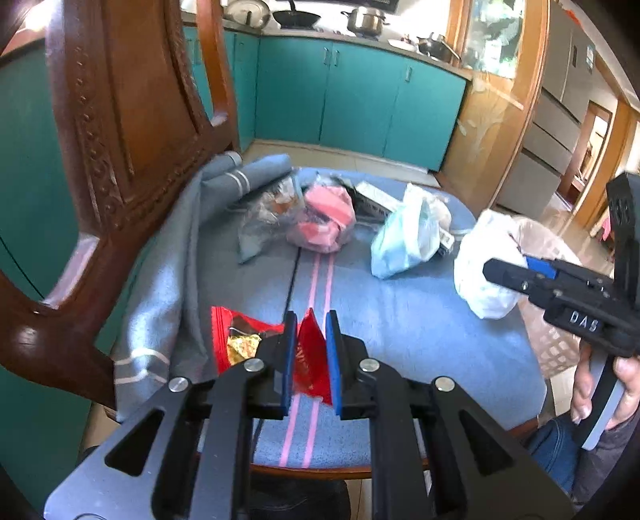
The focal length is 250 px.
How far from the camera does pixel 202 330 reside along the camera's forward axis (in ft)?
0.59

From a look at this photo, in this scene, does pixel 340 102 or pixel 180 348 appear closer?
pixel 180 348

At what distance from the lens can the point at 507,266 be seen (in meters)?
0.13

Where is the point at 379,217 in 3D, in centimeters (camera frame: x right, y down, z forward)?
(8.6, -4.9, 29.4)

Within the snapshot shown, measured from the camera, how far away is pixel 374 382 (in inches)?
2.64

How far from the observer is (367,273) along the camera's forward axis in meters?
0.24

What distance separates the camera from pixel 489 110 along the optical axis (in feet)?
2.86

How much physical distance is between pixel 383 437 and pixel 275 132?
1.65 metres

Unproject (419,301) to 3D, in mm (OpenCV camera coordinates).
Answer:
(107, 44, 222)

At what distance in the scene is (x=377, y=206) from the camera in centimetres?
28.2

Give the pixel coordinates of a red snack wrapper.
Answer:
[310, 360]

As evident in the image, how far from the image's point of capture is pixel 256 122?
4.577ft

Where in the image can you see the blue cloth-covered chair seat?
(400, 332)

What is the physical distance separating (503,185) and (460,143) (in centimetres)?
53.8

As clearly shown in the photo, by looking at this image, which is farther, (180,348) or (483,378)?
(483,378)

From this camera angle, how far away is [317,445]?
0.406 feet

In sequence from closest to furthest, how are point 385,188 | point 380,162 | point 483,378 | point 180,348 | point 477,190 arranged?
1. point 180,348
2. point 483,378
3. point 385,188
4. point 477,190
5. point 380,162

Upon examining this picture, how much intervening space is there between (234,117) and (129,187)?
247mm

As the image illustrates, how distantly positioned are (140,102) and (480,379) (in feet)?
1.24
